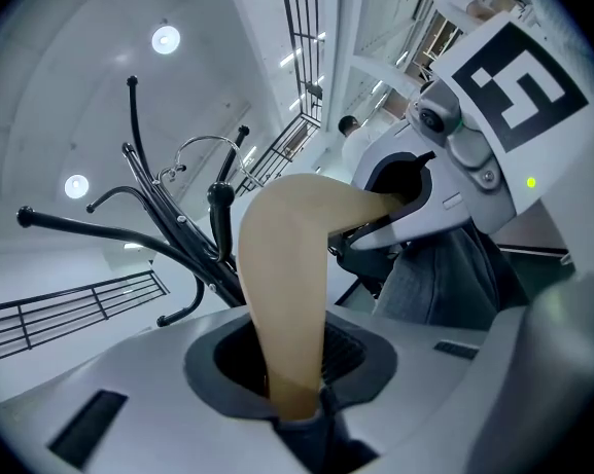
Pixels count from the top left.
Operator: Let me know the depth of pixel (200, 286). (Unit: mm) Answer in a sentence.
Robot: Seen from the camera, pixel (200, 286) lies at a depth of 194 mm.
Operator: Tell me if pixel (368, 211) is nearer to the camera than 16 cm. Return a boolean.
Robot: True
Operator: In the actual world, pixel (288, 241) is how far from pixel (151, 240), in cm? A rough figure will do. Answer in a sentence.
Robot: distance from pixel (288, 241) to pixel (151, 240) is roughly 18 cm
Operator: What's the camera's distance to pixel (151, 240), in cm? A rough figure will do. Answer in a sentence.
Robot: The depth of pixel (151, 240) is 15 cm.
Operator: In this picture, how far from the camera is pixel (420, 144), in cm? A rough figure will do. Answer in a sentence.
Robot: The z-distance from the camera to pixel (420, 144) is 8 cm.
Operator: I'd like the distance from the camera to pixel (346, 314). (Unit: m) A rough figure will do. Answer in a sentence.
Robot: The distance from the camera to pixel (346, 314) is 0.09 m.
